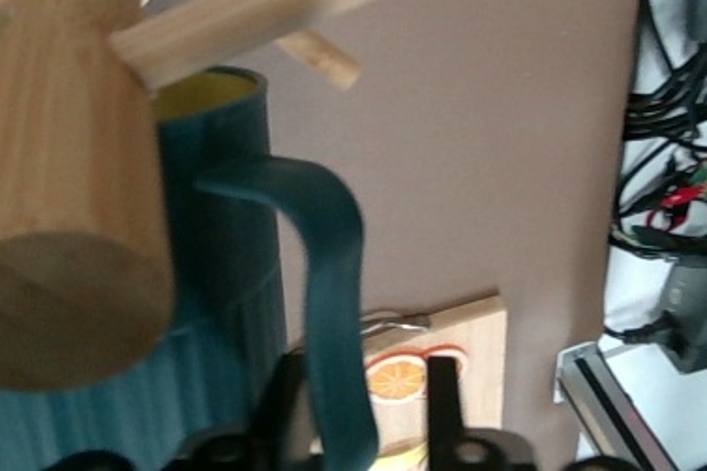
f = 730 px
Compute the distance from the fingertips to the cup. 1.6 inches
